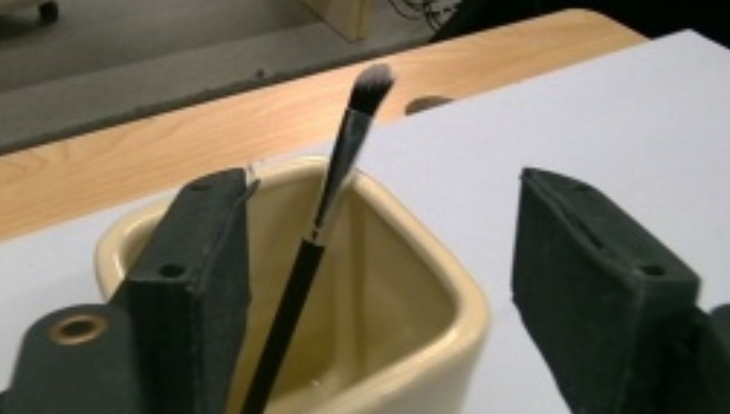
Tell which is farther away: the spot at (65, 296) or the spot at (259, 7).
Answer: the spot at (259, 7)
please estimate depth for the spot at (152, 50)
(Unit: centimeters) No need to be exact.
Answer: 159 cm
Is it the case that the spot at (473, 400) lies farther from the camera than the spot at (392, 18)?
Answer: no
